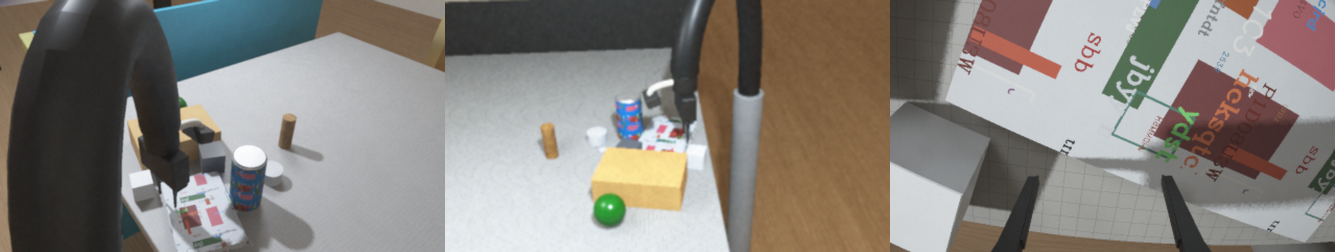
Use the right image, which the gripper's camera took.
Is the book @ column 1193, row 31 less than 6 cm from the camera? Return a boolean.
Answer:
false
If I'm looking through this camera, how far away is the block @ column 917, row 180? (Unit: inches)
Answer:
approximately 4.6 in
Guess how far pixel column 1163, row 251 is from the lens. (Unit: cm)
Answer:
approximately 127.7 cm
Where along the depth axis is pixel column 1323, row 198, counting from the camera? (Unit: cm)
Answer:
approximately 16.2 cm
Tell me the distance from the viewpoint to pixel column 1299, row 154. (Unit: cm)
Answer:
approximately 14.9 cm
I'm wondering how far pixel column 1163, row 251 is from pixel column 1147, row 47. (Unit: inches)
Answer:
approximately 49.3 in
